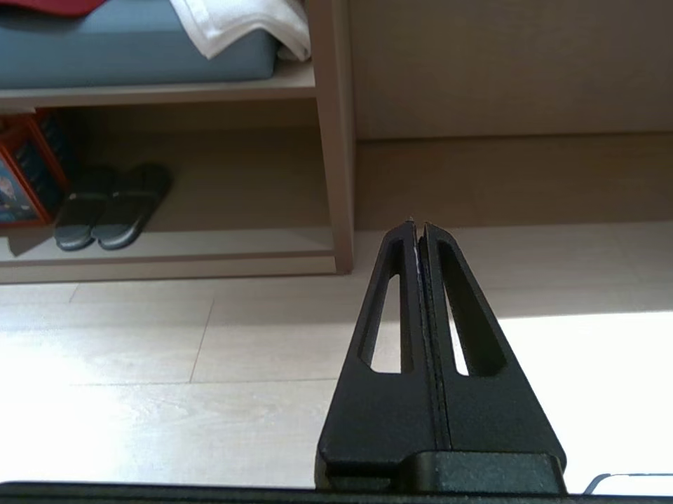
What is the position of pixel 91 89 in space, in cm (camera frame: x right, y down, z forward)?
(-37.9, -25.3, 74.4)

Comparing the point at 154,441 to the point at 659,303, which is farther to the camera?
the point at 659,303

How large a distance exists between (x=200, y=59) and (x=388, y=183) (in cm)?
61.2

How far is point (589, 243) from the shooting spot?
0.994m

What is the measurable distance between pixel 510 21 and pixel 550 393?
2.914 feet

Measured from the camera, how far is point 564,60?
1150 millimetres

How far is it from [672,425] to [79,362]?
3.492 feet

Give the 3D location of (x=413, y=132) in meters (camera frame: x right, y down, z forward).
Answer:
(0.227, -0.349, 1.319)

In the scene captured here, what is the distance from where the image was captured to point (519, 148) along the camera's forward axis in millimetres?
1263

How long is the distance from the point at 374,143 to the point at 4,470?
1084 millimetres

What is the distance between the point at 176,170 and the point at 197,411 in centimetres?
63.8

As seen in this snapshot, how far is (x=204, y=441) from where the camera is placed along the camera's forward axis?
0.771m

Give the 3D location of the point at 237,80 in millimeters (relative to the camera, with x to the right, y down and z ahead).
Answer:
(-152, -266, 726)

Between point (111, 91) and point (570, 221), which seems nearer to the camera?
point (111, 91)

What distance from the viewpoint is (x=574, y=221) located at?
3.435ft

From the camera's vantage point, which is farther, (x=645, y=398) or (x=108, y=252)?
(x=108, y=252)

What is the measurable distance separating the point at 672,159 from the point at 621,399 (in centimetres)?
79.5

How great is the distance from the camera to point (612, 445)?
2.269 ft

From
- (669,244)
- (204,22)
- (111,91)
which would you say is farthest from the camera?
(669,244)

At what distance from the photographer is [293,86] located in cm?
70.9

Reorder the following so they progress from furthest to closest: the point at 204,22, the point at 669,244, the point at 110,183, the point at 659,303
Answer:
the point at 110,183
the point at 669,244
the point at 659,303
the point at 204,22

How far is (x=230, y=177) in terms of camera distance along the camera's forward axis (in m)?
1.154

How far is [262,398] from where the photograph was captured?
814 mm
